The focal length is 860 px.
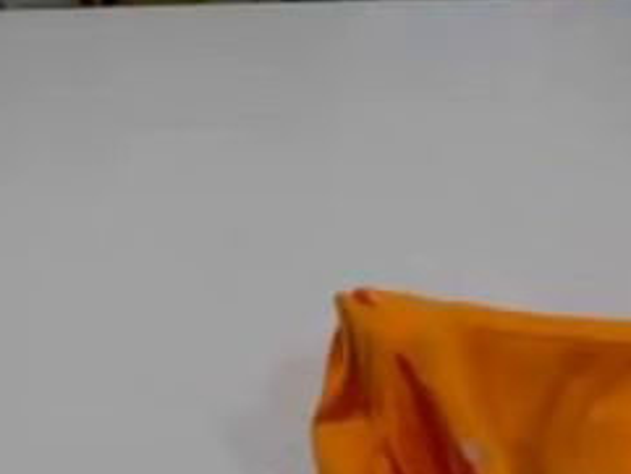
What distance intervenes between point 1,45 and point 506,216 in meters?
0.354

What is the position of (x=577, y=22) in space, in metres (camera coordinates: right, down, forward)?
(0.180, -0.146, 0.588)

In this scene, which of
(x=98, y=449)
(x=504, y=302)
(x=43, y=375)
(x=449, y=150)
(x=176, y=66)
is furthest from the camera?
(x=176, y=66)

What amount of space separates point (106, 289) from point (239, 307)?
0.052 m

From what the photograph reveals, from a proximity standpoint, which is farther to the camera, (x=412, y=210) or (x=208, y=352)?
(x=412, y=210)

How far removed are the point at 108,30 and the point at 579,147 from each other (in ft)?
1.059

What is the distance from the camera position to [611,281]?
1.041 feet

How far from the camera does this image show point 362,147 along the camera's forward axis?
16.64 inches

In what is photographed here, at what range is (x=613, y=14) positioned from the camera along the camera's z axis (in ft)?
1.985

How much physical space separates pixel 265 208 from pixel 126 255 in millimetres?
63

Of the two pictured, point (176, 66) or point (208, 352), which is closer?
point (208, 352)

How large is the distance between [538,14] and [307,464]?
45.1cm

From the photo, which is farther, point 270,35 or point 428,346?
point 270,35

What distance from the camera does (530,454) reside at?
0.257 meters

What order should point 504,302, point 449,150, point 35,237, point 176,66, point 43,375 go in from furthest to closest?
1. point 176,66
2. point 449,150
3. point 35,237
4. point 504,302
5. point 43,375

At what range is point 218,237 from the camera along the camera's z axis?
35.3cm

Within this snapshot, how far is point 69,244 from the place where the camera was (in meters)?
0.349

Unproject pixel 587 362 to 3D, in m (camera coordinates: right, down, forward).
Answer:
(0.088, 0.041, 0.272)

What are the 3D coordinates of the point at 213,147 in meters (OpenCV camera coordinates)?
(-0.049, -0.042, 0.425)

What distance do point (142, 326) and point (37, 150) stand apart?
0.525ft

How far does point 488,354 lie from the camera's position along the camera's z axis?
0.863 ft

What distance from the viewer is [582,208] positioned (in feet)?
1.204

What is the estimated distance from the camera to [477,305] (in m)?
0.278
